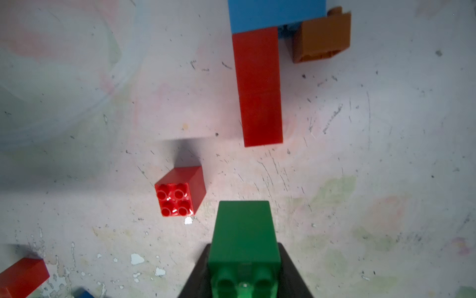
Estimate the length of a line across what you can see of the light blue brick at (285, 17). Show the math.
Real size ≈ 6.3 cm
Edges: (229, 17), (321, 17)
Size in the image = 321 − 229 = 92 px
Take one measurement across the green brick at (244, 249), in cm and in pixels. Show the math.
Real size ≈ 3.1 cm
Edges: (210, 249), (278, 249)
Size in the image = 278 − 210 = 68 px
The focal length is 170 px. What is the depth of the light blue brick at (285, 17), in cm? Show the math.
Distance from the camera = focal length × real size / size in the image = 170 × 6.3 / 92 = 11.6 cm
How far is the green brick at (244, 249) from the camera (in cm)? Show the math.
Distance from the camera = focal length × real size / size in the image = 170 × 3.1 / 68 = 7.8 cm
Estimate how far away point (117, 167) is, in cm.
19.3
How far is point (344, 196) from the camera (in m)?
0.180
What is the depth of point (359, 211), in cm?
18.3
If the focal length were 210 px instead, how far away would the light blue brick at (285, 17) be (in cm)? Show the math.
Distance from the camera = focal length × real size / size in the image = 210 × 6.3 / 92 = 14.4 cm
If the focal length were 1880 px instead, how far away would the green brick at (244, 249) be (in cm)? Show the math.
Distance from the camera = focal length × real size / size in the image = 1880 × 3.1 / 68 = 85.7 cm
